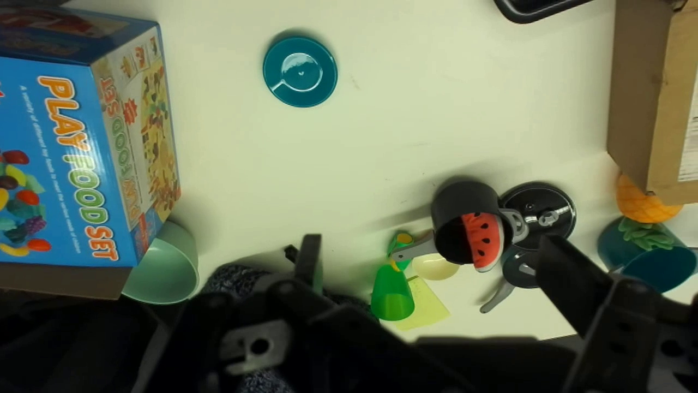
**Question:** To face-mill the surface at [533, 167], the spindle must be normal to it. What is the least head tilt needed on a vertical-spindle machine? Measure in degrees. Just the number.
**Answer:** 0

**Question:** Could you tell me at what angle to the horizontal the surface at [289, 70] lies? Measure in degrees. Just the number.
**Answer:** 4

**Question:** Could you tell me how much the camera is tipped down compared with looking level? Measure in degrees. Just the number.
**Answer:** 53

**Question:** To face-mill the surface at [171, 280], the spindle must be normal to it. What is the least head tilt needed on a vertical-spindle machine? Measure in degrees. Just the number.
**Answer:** 48

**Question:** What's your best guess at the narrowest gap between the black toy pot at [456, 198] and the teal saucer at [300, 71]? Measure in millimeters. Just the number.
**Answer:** 219

